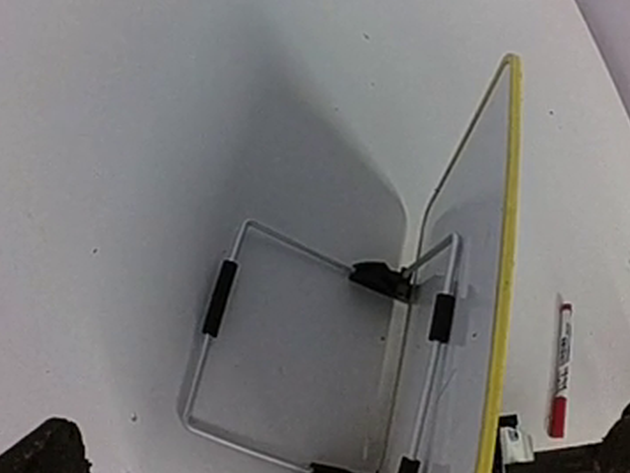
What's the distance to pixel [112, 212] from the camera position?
38.5 cm
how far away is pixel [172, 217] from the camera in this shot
40.7 cm
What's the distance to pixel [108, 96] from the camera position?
40.5 cm
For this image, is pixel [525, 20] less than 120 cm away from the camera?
Yes
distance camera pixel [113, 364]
35.9 cm
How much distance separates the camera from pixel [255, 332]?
41.4 cm
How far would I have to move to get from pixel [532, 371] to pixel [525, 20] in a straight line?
45.7 cm
